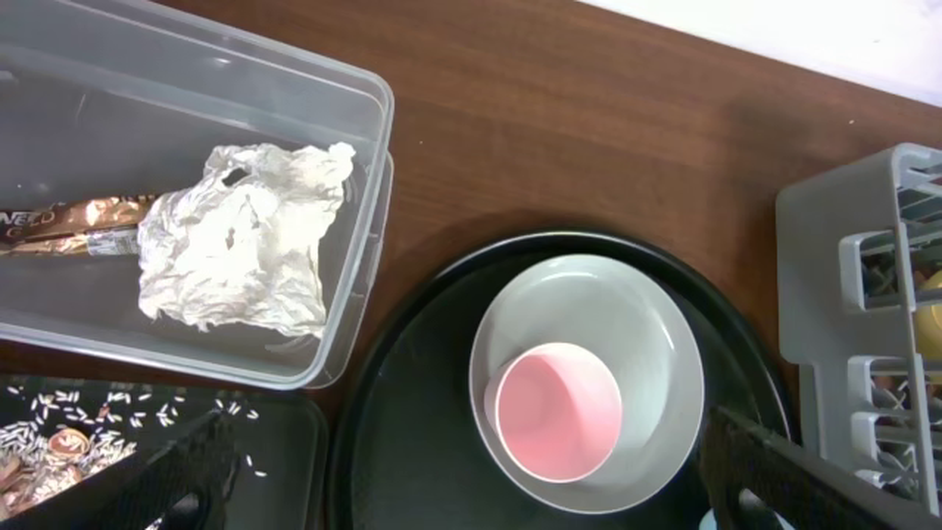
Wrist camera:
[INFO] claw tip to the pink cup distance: 10.9 inches
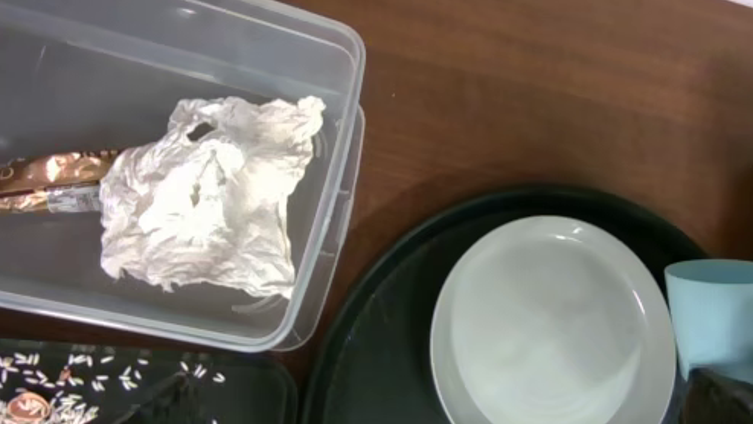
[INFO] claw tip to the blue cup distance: 11.5 inches
